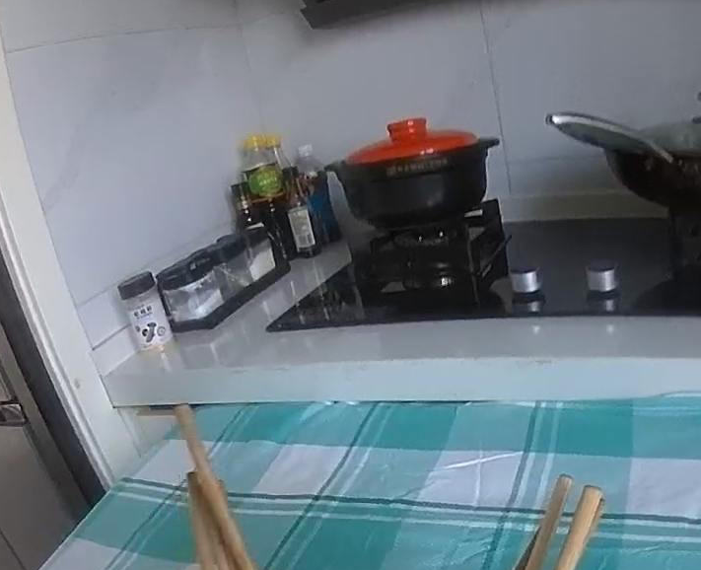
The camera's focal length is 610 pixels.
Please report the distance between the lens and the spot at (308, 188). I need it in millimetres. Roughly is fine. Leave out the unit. 1147
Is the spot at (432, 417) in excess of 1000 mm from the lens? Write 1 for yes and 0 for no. 0
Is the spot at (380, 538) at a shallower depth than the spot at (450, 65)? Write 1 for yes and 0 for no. 1
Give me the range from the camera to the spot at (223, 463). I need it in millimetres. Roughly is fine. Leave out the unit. 607
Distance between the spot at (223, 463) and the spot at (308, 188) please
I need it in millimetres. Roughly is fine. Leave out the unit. 653
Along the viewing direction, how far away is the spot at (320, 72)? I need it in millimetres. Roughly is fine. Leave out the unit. 1150
